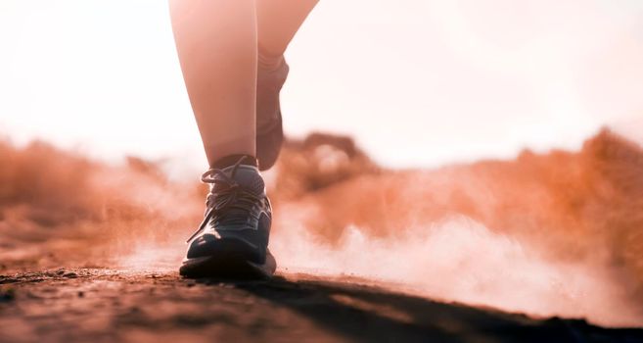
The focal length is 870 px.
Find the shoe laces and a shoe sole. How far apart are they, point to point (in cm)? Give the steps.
Shoe laces: at (227, 199), depth ≈ 103.8 cm
Shoe sole: at (228, 264), depth ≈ 95.3 cm
Difference across the image ≈ 6.9 cm
Depth difference = 103.8 − 95.3 = 8.5 cm
Distance = √(difference across the image² + depth difference²) = √(6.9² + 8.5²) = 10.9 cm
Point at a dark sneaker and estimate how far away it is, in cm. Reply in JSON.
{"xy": [232, 227], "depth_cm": 100.0}
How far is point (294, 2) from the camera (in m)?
1.292
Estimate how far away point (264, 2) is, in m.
1.298
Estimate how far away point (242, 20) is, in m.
1.044
